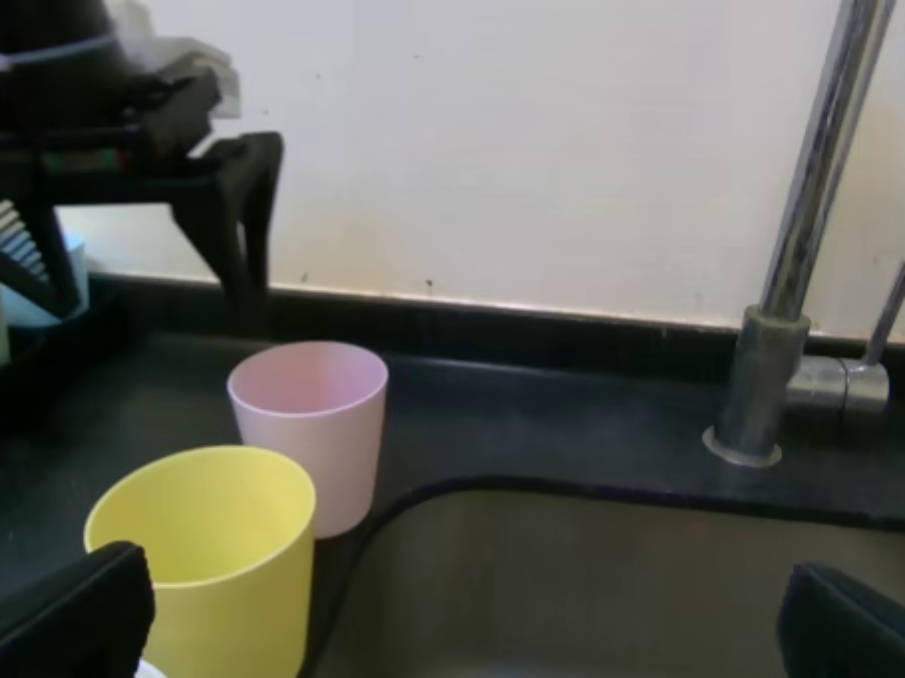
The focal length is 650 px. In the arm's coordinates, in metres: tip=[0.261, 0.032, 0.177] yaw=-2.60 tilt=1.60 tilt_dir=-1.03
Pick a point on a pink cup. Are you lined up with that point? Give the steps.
Pink cup: at (311, 430)
Going straight down, the gripper lands: below the picture
Error right in the picture ≈ -0.071 m
Error up in the picture ≈ 0.167 m
Picture right, in the arm's axes = (cos(yaw), sin(yaw)) = (cos(-2.60), sin(-2.60)) = (-0.857, -0.516)
Picture up, in the arm's axes = (-sin(yaw), cos(yaw)) = (0.516, -0.857)
Move = error right · picture right + error up · picture up = -0.071 · (-0.857, -0.516) + 0.167 · (0.516, -0.857) = (0.147, -0.106) m
Target = tip + move = (0.261, 0.032) + (0.147, -0.106) = (0.408, -0.074) m
Length of the move = √(0.147² + (-0.106)²) = 0.181 m
Lined up (within 0.02 m)? 0.181 ≥ 0.02, so no
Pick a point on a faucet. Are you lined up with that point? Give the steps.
Faucet: at (816, 237)
Going straight down, the gripper lands: below the picture
Error right in the picture ≈ 0.178 m
Error up in the picture ≈ 0.264 m
Picture right, in the arm's axes = (cos(yaw), sin(yaw)) = (cos(-2.60), sin(-2.60)) = (-0.857, -0.516)
Picture up, in the arm's axes = (-sin(yaw), cos(yaw)) = (0.516, -0.857)
Move = error right · picture right + error up · picture up = 0.178 · (-0.857, -0.516) + 0.264 · (0.516, -0.857) = (-0.016, -0.318) m
Target = tip + move = (0.261, 0.032) + (-0.016, -0.318) = (0.245, -0.286) m
Length of the move = √((-0.016)² + (-0.318)²) = 0.318 m
Lined up (within 0.02 m)? 0.318 ≥ 0.02, so no
